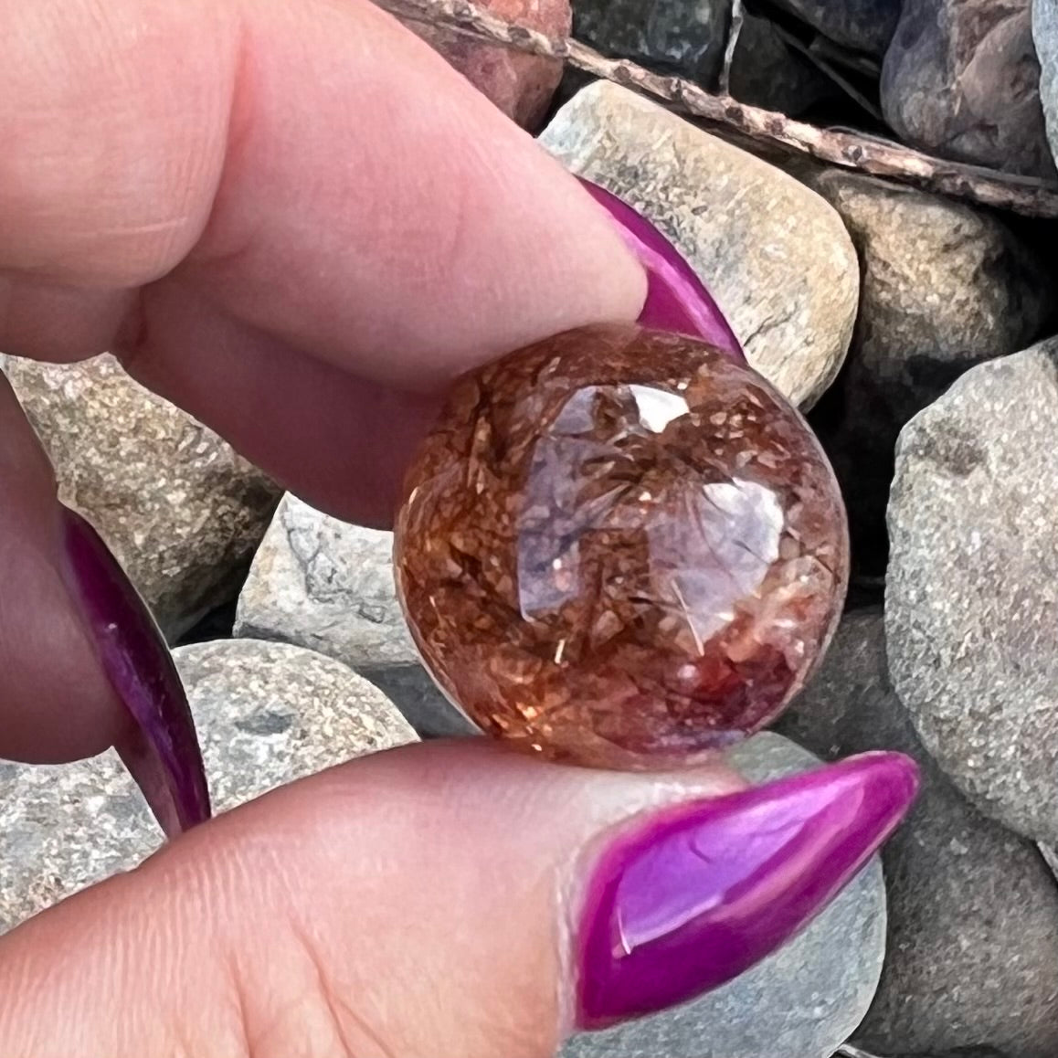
1. From this photo, how wide is the rutilated quartz sphere at (620,547)?
1.0 in
2. Estimate the camera's range to the rutilated quartz sphere at (620,547).
4.2 in
